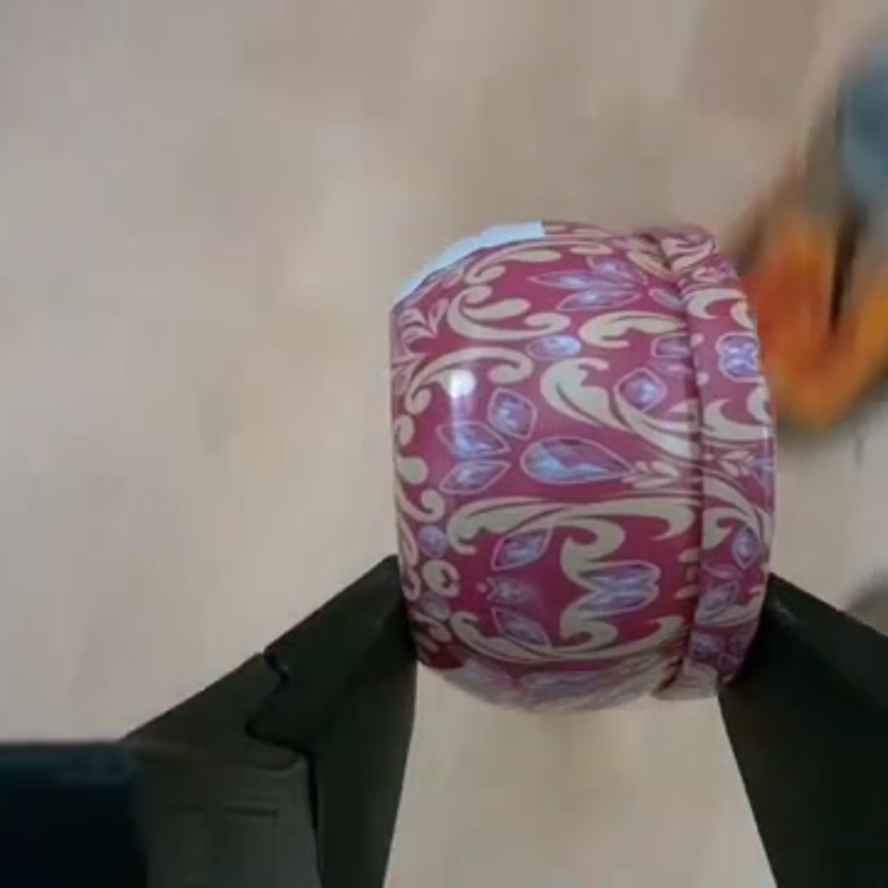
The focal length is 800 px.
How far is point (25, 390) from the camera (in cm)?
21.3
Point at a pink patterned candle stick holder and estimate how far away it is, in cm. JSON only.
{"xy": [573, 469], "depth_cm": 8.0}
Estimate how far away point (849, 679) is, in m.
0.071
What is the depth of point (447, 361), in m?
0.085
